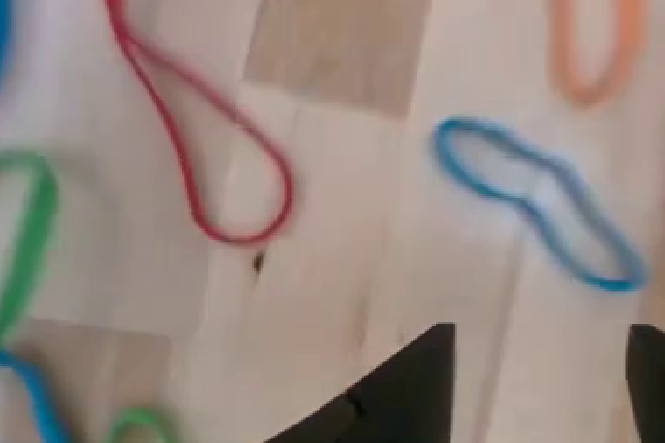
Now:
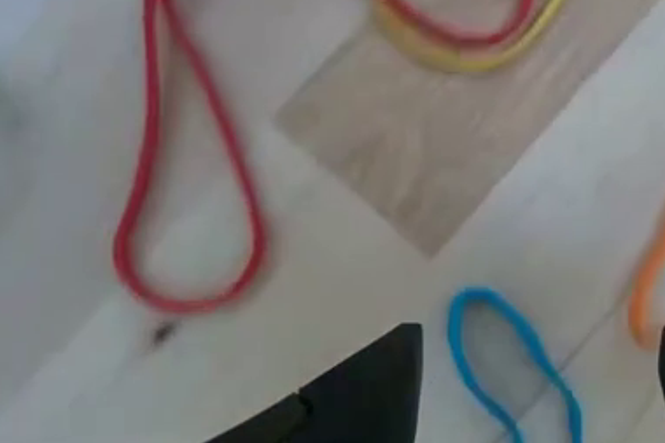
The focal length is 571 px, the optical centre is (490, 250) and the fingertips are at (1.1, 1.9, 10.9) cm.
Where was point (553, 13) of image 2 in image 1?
out of view
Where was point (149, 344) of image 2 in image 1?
[253, 273]
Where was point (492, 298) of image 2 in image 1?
[462, 123]
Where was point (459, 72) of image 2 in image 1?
out of view
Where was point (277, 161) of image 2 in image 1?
[263, 106]
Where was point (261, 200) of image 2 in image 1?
[268, 136]
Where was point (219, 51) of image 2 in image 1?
[183, 51]
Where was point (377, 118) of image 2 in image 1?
[314, 39]
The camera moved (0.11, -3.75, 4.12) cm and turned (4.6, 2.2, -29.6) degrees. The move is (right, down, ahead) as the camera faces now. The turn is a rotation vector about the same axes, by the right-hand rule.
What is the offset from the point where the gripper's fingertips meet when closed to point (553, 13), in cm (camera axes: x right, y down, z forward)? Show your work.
Same point in image 1: out of view, so can't triangulate
Estimated depth ≈ 13.2 cm
Right of the camera = (x − centre x) × depth ÷ focal length = (553 − 490) × 13.2 ÷ 571 = 1.5 cm
Down from the camera = (y − centre y) × depth ÷ focal length = (13 − 250) × 13.2 ÷ 571 = -5.5 cm
From the fingertips = (right, down, depth) − fingertips = (1.5, -5.5, 13.2) − (1.1, 1.9, 10.9) = (0.4, -7.4, 2.3) cm
Between the fingers? no
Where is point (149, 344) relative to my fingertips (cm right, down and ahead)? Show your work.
Same point in image 1: (253, 273)
Lens distortion: small
With the camera's turn undone = (253, 273) rotated by (-4.6, -2.2, 29.6) degrees = (237, 190)
Parallax in y = 190 − 344 = -154 px
Pixels from centre = 190 − 250 = -60 px
Depth = (focal length × move down − pixels from centre × move ahead) ÷ parallax = (571 × (-3.75) − (-60) × 4.12) ÷ (-154) = (-2141.25 − (-247.2)) ÷ (-154) = -1894.05 ÷ (-154) = 12.3 cm
Right of the camera = (x − centre x) × depth ÷ focal length = (149 − 490) × 12.3 ÷ 571 = -7.3 cm
Down from the camera = (y − centre y) × depth ÷ focal length = (344 − 250) × 12.3 ÷ 571 = 2.0 cm
From the fingertips = (right, down, depth) − fingertips = (-7.3, 2.0, 12.3) − (1.1, 1.9, 10.9) = (-8.4, 0.1, 1.4) cm
Between the fingers? no
